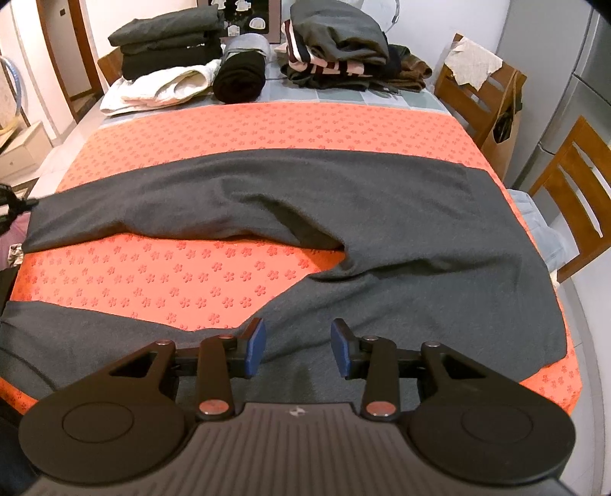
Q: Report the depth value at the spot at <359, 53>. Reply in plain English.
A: Depth: 0.440m.
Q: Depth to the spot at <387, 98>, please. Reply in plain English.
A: It's about 0.528m away.
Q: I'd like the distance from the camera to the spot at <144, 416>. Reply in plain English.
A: About 0.047m from the camera.
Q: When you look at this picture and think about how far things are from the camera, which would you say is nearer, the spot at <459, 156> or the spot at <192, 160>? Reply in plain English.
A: The closer one is the spot at <192, 160>.
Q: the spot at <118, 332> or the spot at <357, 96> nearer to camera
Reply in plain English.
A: It's the spot at <118, 332>.
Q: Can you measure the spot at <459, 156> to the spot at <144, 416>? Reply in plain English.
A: My estimate is 0.535m.
